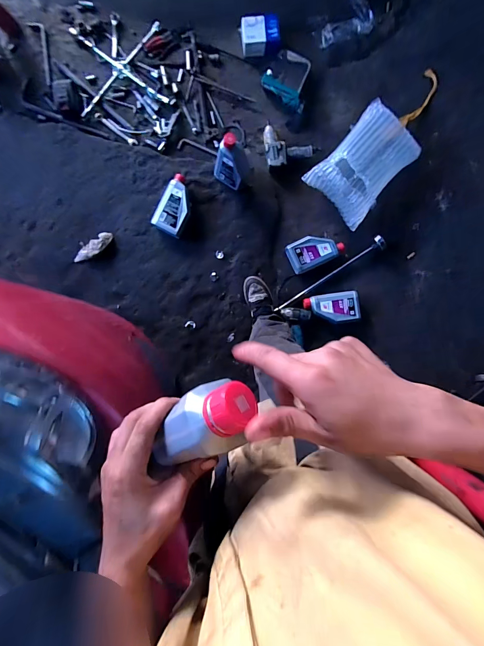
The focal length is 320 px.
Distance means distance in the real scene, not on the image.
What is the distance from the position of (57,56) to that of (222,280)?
3.687 ft

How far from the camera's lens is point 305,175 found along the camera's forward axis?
51.44 inches

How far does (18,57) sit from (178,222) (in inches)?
38.13

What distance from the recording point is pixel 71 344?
0.578 m

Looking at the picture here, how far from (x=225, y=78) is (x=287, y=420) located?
163.9 cm

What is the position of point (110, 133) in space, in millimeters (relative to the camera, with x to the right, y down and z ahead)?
(-561, -807, 1355)

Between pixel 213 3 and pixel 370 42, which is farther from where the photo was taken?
pixel 370 42

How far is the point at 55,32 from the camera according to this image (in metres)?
1.289

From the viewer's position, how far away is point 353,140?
1223 mm

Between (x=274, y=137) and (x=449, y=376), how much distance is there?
54.00 inches

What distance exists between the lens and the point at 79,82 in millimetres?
1310

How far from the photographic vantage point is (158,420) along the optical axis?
11.15 inches

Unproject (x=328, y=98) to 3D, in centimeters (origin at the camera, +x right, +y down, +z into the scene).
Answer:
(39.5, -102.4, 144.7)

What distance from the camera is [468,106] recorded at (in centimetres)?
148.2

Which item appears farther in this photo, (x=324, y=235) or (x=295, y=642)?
(x=324, y=235)

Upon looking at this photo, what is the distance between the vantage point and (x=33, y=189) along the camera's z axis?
1416 millimetres

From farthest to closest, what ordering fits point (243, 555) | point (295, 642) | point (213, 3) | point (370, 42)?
point (370, 42)
point (213, 3)
point (243, 555)
point (295, 642)

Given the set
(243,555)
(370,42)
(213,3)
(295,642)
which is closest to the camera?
(295,642)

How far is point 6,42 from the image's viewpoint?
1281 mm

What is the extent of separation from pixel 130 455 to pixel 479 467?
271mm

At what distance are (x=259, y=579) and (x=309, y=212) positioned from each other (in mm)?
1399

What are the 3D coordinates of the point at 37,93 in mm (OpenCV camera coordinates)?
(-853, -955, 1321)
